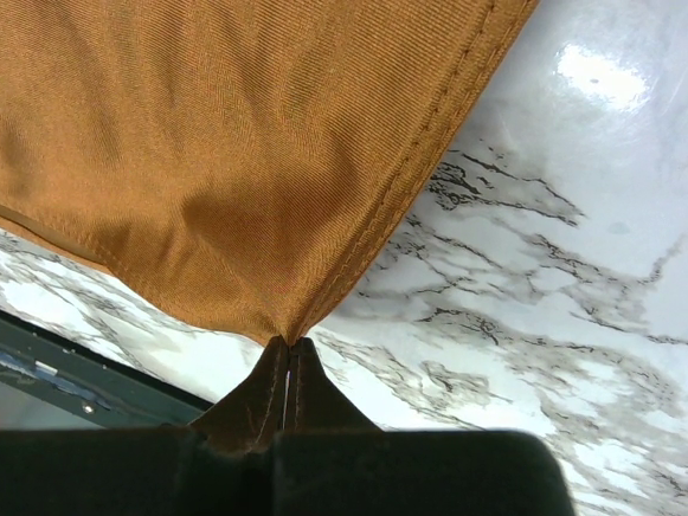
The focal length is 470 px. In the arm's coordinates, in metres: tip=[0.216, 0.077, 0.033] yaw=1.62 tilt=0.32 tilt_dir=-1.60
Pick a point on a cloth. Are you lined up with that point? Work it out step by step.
Cloth: at (223, 153)
Going straight down, the gripper lands at: (314, 297)
Error right in the image ≈ -0.023 m
Error up in the image ≈ 0.056 m
Image right, in the arm's axes = (cos(yaw), sin(yaw)) = (cos(1.62), sin(1.62)) = (-0.049, 0.999)
Image up, in the arm's axes = (-sin(yaw), cos(yaw)) = (-0.999, -0.049)
Move = error right × image right + error up × image up = -0.023 × (-0.049, 0.999) + 0.056 × (-0.999, -0.049) = (-0.055, -0.026) m
Target = tip + move = (0.216, 0.077) + (-0.055, -0.026) = (0.161, 0.051) m
Distance to move = √((-0.055)² + (-0.026)²) = 0.061 m
Lined up (within 0.02 m)? 0.061 ≥ 0.02, so no
